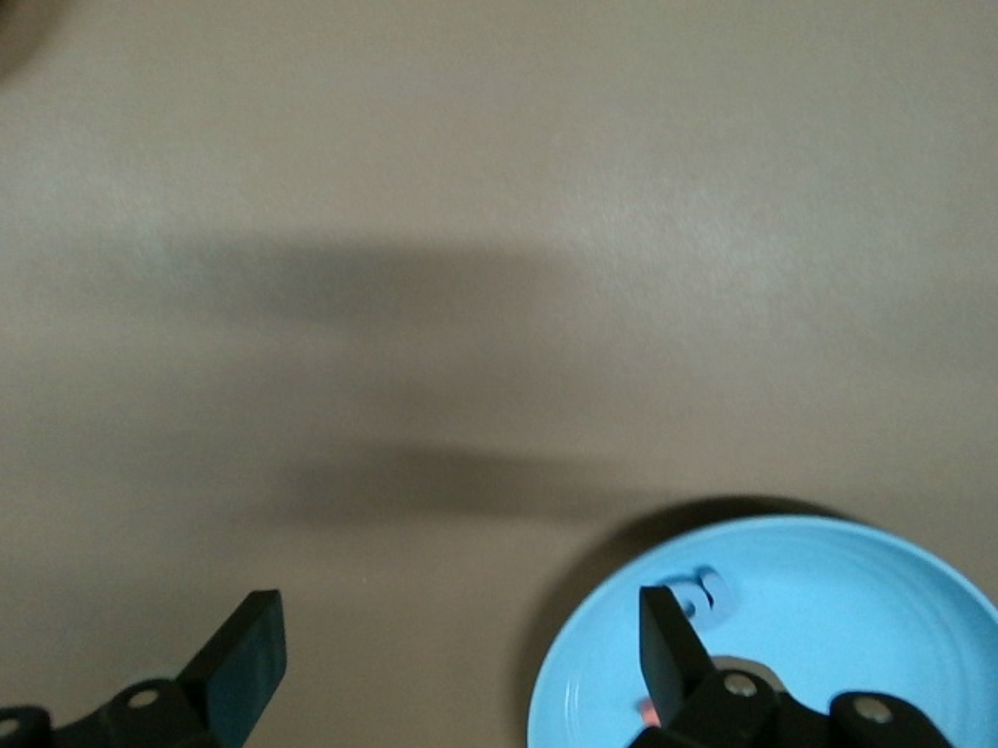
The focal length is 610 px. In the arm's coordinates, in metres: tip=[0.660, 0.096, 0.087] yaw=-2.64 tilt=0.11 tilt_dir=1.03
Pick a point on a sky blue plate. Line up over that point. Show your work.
Sky blue plate: at (842, 592)
Going straight down, the gripper lands at: (494, 483)
Gap right in the image ≈ 0.142 m
Gap up in the image ≈ -0.043 m
Image right, in the arm's axes = (cos(yaw), sin(yaw)) = (cos(-2.64), sin(-2.64)) = (-0.877, -0.481)
Image up, in the arm's axes = (-sin(yaw), cos(yaw)) = (0.481, -0.877)
Move = gap right * image right + gap up * image up = 0.142 * (-0.877, -0.481) + (-0.043) * (0.481, -0.877) = (-0.145, -0.031) m
Target = tip + move = (0.660, 0.096) + (-0.145, -0.031) = (0.515, 0.065) m
Length of the move = sqrt((-0.145)^2 + (-0.031)^2) = 0.148 m
Lined up before the move (within 0.02 m)? 0.148 >= 0.02, so no
